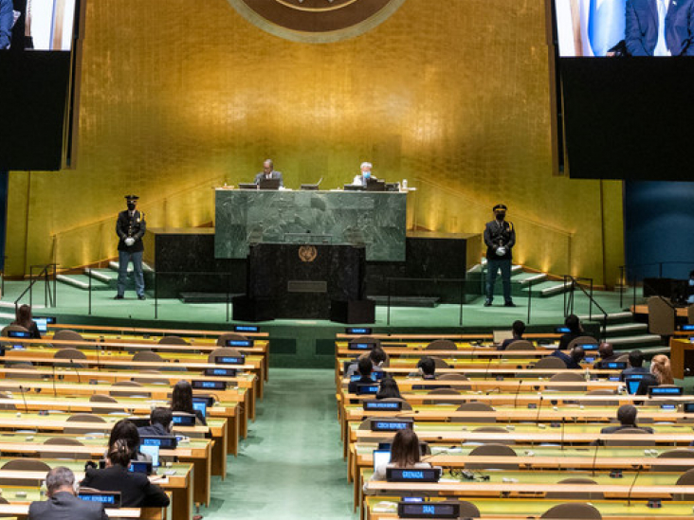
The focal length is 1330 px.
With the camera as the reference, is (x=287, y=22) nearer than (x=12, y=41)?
No

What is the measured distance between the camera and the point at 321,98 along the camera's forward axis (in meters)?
24.8

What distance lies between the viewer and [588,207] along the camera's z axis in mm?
23854

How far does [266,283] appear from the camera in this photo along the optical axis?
19.5 metres

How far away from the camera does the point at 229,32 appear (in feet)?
80.5

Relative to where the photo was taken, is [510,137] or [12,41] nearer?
[12,41]

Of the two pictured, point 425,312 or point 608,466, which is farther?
point 425,312

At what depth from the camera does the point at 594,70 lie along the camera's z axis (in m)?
20.5

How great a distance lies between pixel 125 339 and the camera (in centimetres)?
1627

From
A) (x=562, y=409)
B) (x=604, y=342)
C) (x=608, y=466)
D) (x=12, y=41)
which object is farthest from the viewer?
(x=12, y=41)

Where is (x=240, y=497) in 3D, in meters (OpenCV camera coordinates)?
(-0.94, 2.09, 11.72)

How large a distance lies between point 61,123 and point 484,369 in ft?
30.1

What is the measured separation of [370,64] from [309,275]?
6358 mm

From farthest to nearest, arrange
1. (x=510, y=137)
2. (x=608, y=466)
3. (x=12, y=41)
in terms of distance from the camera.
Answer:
(x=510, y=137) > (x=12, y=41) > (x=608, y=466)

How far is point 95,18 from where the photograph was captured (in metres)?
24.0

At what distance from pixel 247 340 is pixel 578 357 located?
3901mm

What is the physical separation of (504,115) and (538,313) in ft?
16.4

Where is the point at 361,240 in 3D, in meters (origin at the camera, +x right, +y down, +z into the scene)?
(0.24, -0.33, 21.85)

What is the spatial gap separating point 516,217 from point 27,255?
890cm

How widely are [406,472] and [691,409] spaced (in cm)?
444

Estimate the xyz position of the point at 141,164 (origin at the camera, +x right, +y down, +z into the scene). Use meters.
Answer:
(-3.79, -1.77, 24.46)

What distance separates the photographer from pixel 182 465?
389 inches

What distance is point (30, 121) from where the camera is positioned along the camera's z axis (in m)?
20.4
